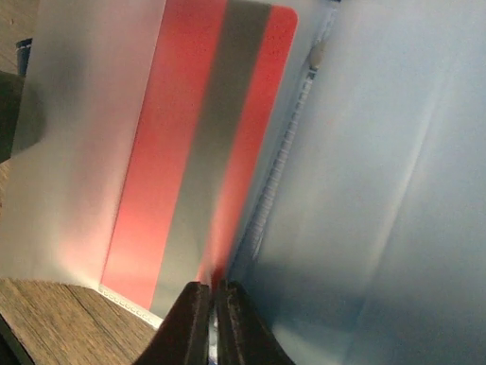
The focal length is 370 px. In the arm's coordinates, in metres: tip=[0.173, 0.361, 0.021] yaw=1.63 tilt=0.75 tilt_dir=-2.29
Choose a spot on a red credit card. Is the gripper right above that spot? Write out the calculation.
Red credit card: at (182, 152)
Going straight down, the gripper lands at: (214, 305)
Gap right in the picture ≈ -0.005 m
Gap up in the picture ≈ 0.039 m
Picture right, in the arm's axes = (cos(yaw), sin(yaw)) = (cos(1.63), sin(1.63)) = (-0.059, 0.998)
Picture up, in the arm's axes = (-sin(yaw), cos(yaw)) = (-0.998, -0.059)
Move = gap right × picture right + gap up × picture up = -0.005 × (-0.059, 0.998) + 0.039 × (-0.998, -0.059) = (-0.039, -0.007) m
Target = tip + move = (0.173, 0.361) + (-0.039, -0.007) = (0.134, 0.354) m
Length of the move = √((-0.039)² + (-0.007)²) = 0.040 m
Lined up (within 0.02 m)? 0.040 ≥ 0.02, so no
